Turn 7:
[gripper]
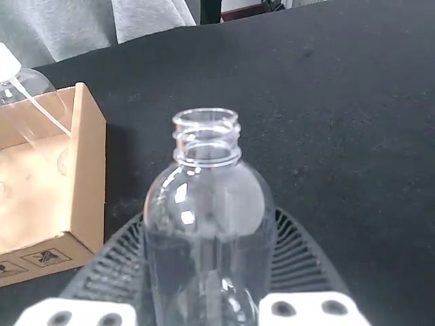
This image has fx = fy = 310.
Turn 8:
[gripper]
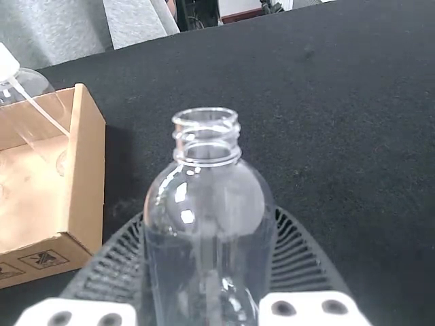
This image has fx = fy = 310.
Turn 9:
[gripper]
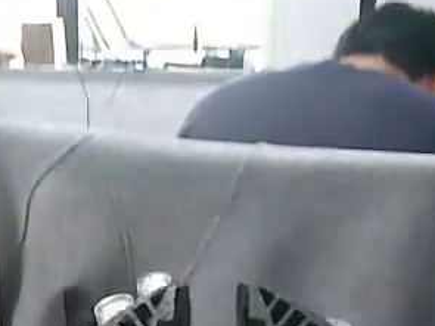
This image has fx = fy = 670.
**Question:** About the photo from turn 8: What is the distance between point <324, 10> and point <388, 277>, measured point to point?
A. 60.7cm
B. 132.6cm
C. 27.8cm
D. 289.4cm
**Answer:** C.

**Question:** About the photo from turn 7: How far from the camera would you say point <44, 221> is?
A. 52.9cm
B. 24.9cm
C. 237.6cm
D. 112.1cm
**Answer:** B.

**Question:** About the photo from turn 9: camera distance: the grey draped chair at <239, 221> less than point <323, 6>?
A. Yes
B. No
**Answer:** A.

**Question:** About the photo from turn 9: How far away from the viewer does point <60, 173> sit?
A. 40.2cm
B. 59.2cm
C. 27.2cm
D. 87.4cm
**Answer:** B.

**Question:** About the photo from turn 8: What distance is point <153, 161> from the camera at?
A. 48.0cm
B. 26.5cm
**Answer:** B.

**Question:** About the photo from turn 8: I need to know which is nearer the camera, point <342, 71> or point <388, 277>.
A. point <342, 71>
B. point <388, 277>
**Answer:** B.

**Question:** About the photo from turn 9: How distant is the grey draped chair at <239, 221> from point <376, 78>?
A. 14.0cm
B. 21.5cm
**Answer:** B.

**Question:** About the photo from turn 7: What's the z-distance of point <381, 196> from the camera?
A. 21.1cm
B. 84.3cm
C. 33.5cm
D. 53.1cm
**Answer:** A.

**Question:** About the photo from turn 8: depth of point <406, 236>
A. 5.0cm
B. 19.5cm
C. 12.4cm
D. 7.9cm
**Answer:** B.

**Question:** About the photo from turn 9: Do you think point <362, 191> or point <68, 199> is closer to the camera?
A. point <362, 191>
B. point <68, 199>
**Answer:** A.

